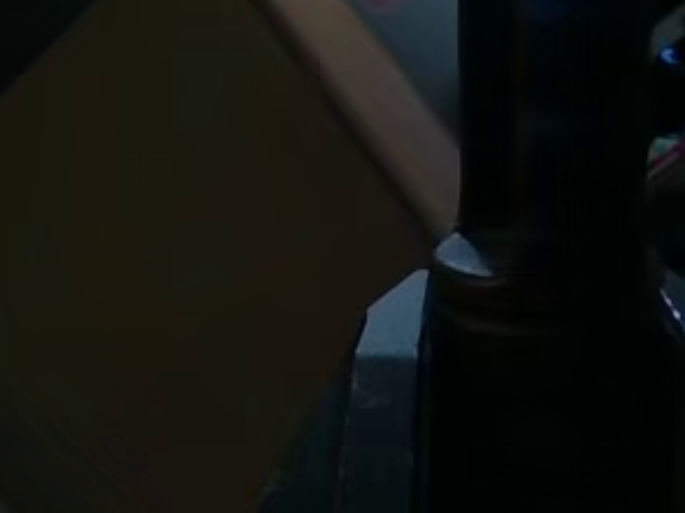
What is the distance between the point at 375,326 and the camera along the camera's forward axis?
8.4 centimetres

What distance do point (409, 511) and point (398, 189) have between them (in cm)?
59.8

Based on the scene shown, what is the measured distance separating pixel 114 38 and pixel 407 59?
23.3 cm

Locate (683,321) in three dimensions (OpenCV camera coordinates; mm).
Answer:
(30, 6, 79)

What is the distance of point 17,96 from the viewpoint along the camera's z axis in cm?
78.1

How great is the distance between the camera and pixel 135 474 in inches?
32.10

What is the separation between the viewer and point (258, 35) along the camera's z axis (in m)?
0.681

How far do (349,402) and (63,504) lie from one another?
32.95 inches

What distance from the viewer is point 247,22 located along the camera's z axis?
68.3 centimetres

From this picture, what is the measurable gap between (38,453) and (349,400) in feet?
2.740

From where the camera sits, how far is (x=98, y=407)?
32.17 inches

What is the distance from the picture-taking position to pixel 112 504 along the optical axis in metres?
0.832

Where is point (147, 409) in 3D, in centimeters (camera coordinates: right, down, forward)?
(-15.6, 12.4, 79.6)

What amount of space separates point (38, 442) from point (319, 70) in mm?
423

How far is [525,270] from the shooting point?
0.253 feet

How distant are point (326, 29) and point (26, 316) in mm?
371

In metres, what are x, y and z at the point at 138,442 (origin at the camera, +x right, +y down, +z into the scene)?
(-0.165, 0.152, 0.807)

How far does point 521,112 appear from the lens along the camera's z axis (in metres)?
0.074
